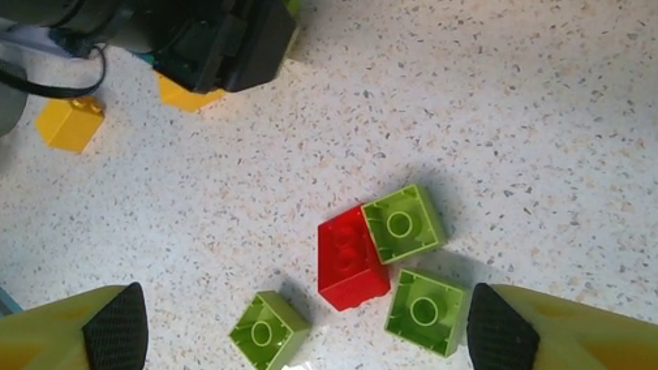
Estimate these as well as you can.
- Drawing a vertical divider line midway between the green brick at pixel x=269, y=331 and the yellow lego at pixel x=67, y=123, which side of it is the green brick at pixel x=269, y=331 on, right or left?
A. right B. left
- A
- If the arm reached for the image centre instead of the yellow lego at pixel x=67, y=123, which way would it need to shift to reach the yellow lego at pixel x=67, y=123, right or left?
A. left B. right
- A
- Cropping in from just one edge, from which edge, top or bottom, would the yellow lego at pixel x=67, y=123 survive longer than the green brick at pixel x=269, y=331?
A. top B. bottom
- B
